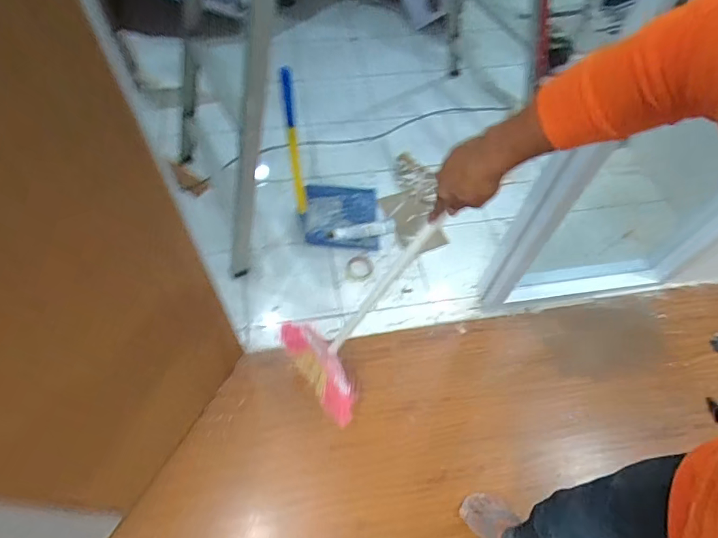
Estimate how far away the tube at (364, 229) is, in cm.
157.1
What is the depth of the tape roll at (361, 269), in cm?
151.3
